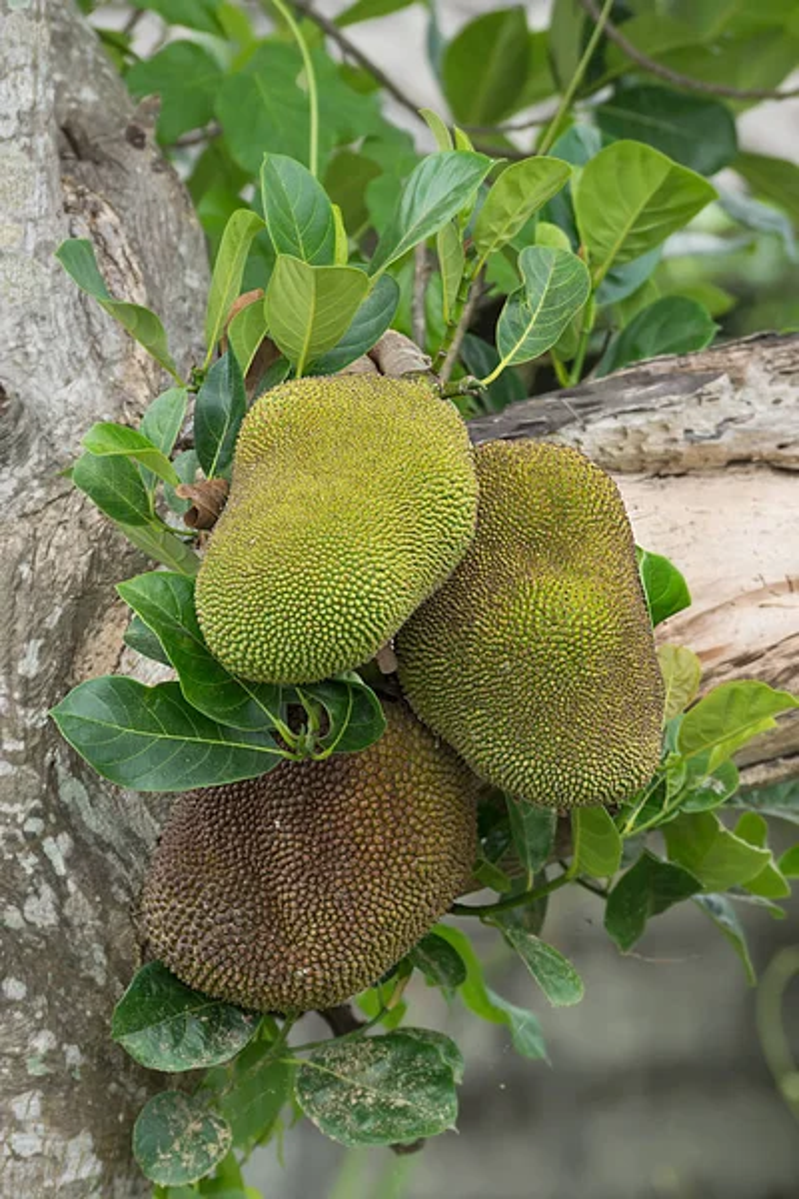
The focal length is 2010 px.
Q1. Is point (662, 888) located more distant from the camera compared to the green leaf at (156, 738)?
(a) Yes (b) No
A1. (a) Yes

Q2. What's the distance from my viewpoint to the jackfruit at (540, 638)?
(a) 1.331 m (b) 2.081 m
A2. (a) 1.331 m

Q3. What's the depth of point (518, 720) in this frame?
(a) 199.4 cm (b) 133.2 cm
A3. (b) 133.2 cm

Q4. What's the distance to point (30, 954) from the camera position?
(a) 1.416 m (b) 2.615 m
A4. (a) 1.416 m

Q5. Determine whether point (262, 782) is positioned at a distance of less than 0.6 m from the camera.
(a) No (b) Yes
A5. (a) No

